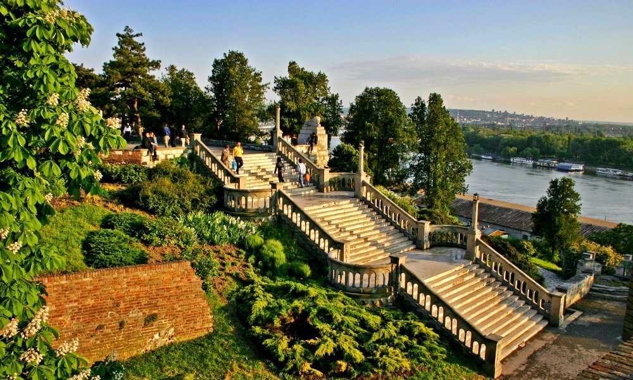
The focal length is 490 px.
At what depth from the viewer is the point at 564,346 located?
15.5m

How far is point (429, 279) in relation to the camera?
53.9 feet

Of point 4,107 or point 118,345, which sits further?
point 118,345

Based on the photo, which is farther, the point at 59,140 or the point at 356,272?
the point at 356,272

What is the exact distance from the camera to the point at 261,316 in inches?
497

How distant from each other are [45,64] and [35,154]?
1159mm

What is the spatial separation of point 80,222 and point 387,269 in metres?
9.49

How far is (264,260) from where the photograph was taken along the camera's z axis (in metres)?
16.3

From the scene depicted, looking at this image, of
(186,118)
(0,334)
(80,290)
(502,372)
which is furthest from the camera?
(186,118)

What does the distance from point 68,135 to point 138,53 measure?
26323mm

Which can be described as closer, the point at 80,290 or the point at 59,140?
the point at 59,140

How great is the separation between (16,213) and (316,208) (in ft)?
48.9

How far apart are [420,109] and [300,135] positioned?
14.7 m

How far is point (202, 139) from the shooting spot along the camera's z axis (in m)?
33.9

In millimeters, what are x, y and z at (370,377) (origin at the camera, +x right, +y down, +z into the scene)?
(1268, 4384, 11594)

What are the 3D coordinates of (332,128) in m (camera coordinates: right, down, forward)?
(1.27, -4.99, 40.44)

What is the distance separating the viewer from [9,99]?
6.43 meters

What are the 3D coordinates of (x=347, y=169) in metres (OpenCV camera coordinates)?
(2.14, -1.40, 33.72)

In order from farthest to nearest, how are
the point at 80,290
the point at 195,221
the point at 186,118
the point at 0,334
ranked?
the point at 186,118, the point at 195,221, the point at 80,290, the point at 0,334

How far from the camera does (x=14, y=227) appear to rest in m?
6.11

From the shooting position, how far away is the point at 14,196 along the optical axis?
19.8 feet

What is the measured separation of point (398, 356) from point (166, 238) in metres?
7.64

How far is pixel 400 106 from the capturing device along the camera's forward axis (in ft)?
126
